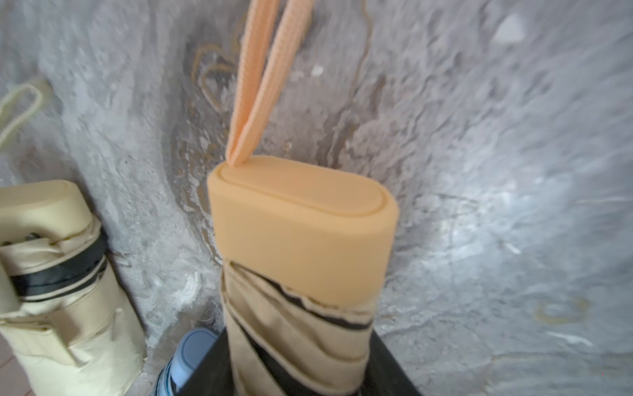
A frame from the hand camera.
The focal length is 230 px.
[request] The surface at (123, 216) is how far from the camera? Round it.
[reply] ~13 cm
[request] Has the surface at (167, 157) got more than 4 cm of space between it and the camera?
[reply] Yep
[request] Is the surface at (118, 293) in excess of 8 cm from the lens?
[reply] Yep
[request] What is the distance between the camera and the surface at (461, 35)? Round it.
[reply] ~6 cm
